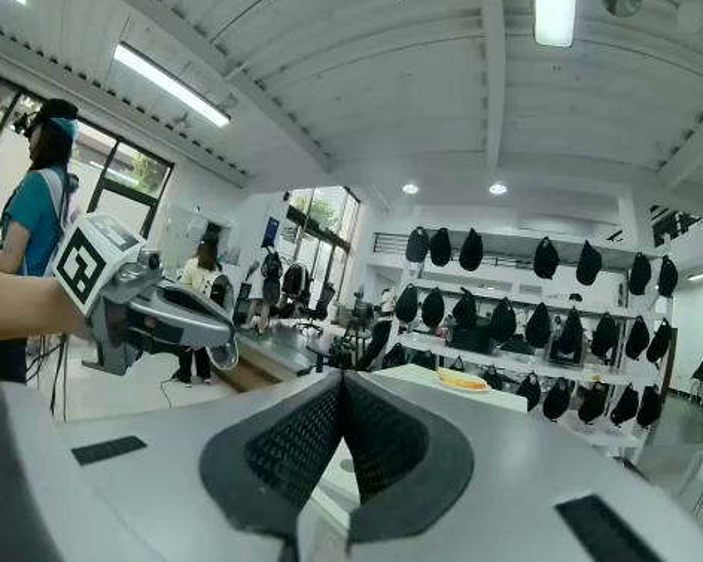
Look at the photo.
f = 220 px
which farther the spot at (410,342) or the spot at (177,173) ... the spot at (177,173)
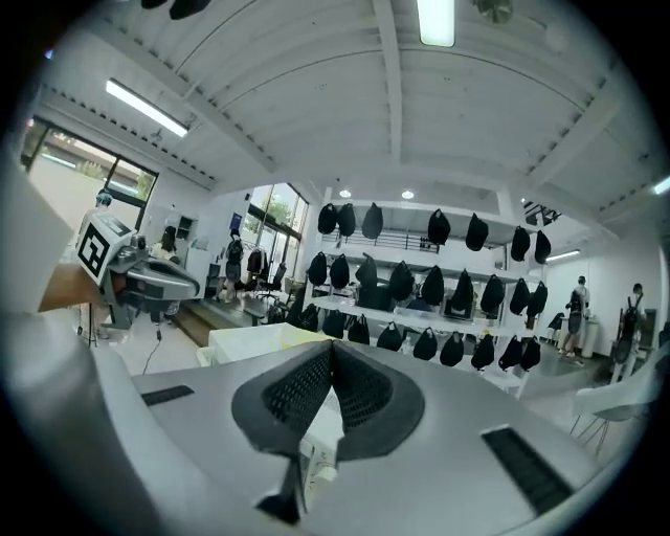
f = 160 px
which farther the spot at (440,224) or the spot at (217,319) ... the spot at (217,319)
